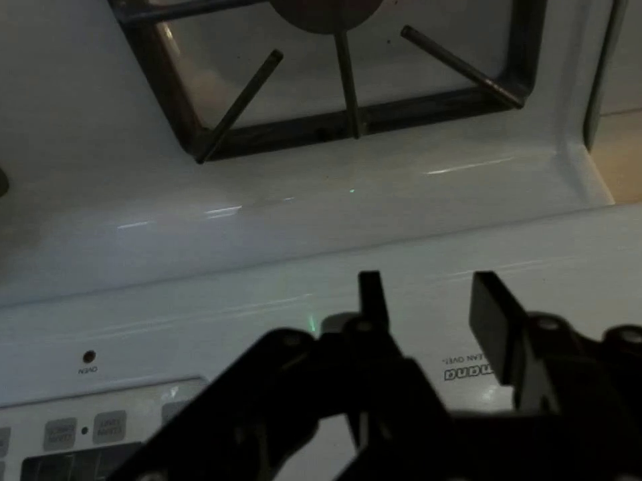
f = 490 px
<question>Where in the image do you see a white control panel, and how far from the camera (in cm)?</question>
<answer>(272, 301), 29 cm</answer>
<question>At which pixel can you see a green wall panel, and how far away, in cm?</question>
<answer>green wall panel not found</answer>
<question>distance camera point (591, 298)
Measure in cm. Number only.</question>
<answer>26</answer>
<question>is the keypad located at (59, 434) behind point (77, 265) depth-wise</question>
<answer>no</answer>
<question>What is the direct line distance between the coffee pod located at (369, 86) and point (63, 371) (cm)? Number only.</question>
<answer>no coffee pod in view</answer>
